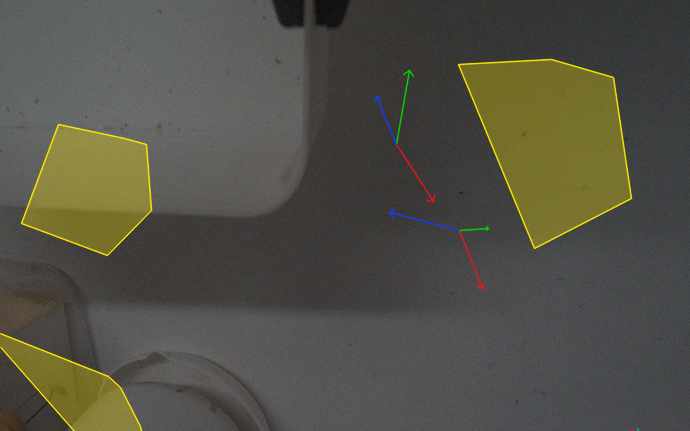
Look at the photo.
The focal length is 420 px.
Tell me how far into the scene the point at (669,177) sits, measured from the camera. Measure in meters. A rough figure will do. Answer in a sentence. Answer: The camera's distance to the point at (669,177) comes out to 0.18 metres.
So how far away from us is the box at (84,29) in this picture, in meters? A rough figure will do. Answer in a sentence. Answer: The camera sees the box at (84,29) at a depth of 0.19 metres.
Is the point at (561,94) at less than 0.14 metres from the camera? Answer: Nope
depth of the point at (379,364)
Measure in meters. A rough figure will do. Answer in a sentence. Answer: From the viewpoint of this photo, the point at (379,364) is 0.22 metres away.
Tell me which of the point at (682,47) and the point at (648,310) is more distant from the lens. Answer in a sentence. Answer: Comparing the point at (682,47) with the point at (648,310), the object at greater depth is the point at (648,310).
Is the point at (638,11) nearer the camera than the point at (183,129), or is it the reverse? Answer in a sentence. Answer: Of the point at (638,11) and the point at (183,129), the one in front from the camera's view is the point at (638,11).
